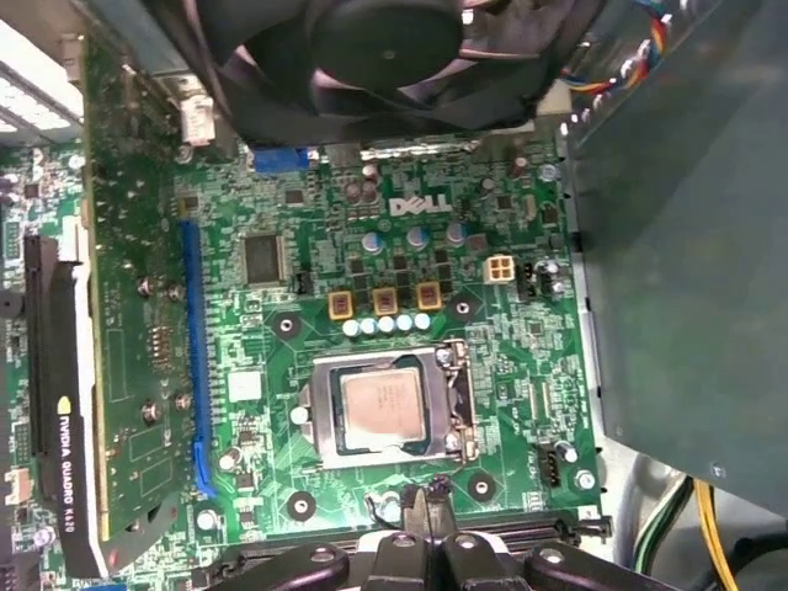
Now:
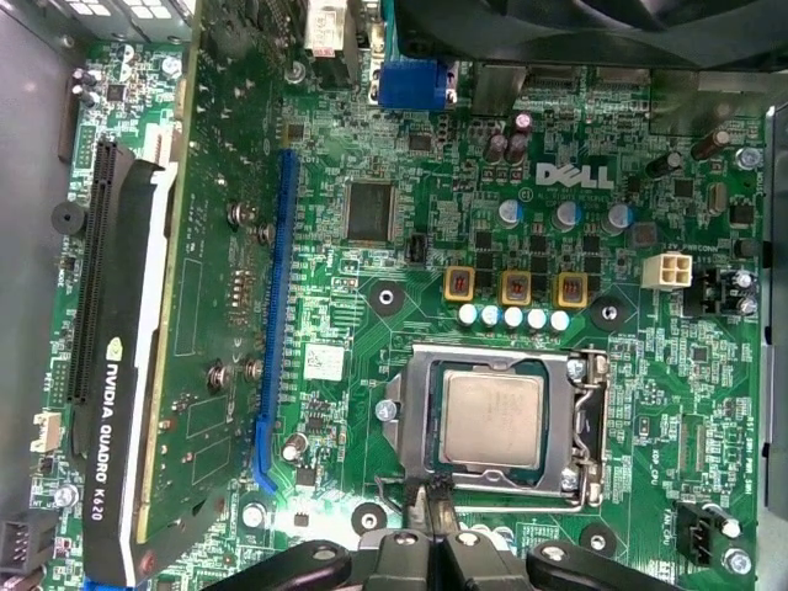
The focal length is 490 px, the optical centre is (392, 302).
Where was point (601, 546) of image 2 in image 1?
[485, 489]
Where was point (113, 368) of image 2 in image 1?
[65, 419]
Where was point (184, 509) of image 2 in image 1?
[138, 515]
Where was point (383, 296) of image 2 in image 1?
[284, 324]
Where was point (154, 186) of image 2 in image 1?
[75, 280]
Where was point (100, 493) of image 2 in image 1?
[69, 511]
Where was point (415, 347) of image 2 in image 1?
[315, 361]
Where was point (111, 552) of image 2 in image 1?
[84, 553]
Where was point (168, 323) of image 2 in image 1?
[101, 379]
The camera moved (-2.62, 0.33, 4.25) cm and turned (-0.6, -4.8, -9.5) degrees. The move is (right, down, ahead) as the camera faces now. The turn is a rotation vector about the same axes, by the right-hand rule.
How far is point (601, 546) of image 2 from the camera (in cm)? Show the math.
In image 1: (485, 489)
Lens distortion: small
Corrected for the turn = (485, 489) rotated by (0.6, 4.8, 9.5) degrees = (495, 503)
Parallax in x = 495 - 601 = -106 px
Pixels from centre = 495 - 392 = 103 px
Depth = (focal length * move right - pixels from centre * move ahead) / parallax = (490 * (-2.62) - 103 * 4.25) / (-106) = (-1283.8 - 437.75) / (-106) = -1721.55 / (-106) = 16.2 cm
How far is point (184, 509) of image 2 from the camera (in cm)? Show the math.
In image 1: (138, 515)
Lens distortion: small
Corrected for the turn = (138, 515) rotated by (0.6, 4.8, 9.5) degrees = (159, 461)
Parallax in y = 461 - 509 = -48 px
Pixels from centre = 461 - 302 = 159 px
Depth = (focal length * move down - pixels from centre * move ahead) / parallax = (490 * 0.33 - 159 * 4.25) / (-48) = (161.7 - 675.75) / (-48) = -514.05 / (-48) = 10.7 cm
